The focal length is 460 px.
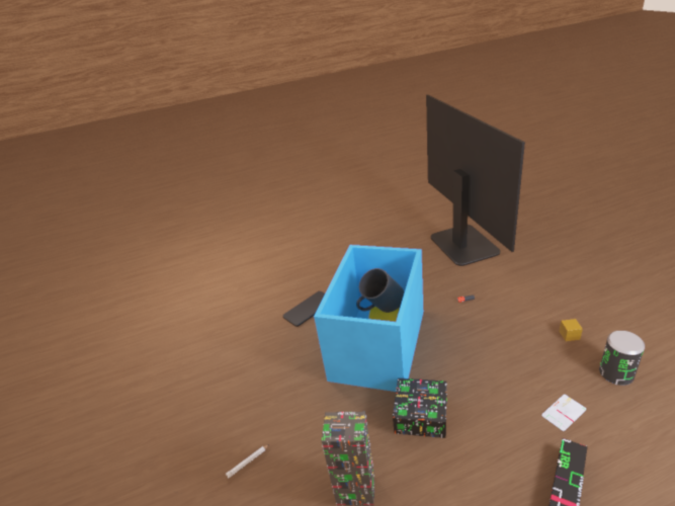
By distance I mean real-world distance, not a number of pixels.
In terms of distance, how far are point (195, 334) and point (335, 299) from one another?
0.49 m

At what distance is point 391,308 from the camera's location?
4.001 ft

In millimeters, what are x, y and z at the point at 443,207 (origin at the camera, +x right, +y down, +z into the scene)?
(427, -180, 1847)

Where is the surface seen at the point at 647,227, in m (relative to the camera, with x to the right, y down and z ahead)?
(1.065, -0.088, 1.562)

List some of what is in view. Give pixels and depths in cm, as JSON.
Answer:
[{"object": "card", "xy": [564, 412], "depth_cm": 102.1}, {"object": "box", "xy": [420, 408], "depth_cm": 101.3}, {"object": "phone", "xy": [305, 310], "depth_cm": 141.9}]

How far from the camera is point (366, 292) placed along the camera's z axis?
1.23 m

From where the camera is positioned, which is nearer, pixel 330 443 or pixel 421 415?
pixel 330 443

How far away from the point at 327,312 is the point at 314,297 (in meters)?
0.35

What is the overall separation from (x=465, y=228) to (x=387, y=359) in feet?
2.13

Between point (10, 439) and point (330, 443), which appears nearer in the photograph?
point (330, 443)

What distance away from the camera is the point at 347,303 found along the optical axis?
50.24 inches

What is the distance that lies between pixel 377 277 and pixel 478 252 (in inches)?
18.86

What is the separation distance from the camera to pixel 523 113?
2.63m

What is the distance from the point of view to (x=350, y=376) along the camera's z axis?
1.15 meters

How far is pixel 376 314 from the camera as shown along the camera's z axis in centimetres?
125.4

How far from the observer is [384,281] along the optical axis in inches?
49.86

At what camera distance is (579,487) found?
33.42 inches

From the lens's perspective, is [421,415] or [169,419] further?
[169,419]
